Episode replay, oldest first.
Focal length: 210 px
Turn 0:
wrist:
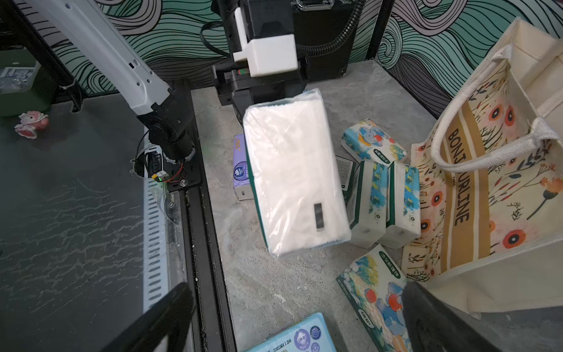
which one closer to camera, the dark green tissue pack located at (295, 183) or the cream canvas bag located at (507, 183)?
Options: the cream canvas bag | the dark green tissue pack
the dark green tissue pack

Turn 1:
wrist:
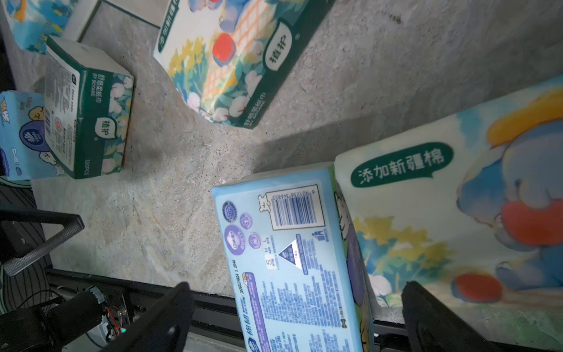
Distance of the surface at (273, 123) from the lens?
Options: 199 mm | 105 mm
199 mm

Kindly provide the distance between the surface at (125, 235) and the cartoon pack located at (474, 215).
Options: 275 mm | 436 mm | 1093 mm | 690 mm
436 mm

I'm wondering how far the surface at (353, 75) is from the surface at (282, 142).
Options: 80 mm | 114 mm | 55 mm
80 mm

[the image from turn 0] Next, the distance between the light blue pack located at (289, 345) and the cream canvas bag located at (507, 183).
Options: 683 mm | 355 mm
355 mm

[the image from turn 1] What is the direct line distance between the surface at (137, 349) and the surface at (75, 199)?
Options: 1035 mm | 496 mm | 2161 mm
496 mm

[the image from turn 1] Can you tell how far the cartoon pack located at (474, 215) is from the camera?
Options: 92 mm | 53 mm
92 mm

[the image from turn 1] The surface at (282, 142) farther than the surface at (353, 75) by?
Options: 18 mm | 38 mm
38 mm

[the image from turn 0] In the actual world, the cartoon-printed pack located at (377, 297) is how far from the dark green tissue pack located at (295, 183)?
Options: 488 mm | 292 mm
292 mm

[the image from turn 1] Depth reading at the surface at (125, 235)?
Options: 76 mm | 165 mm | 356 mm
356 mm

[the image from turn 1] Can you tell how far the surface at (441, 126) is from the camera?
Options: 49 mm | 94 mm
94 mm

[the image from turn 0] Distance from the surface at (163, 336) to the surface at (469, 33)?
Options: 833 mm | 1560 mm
833 mm

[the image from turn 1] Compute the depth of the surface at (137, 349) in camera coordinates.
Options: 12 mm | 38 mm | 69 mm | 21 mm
69 mm

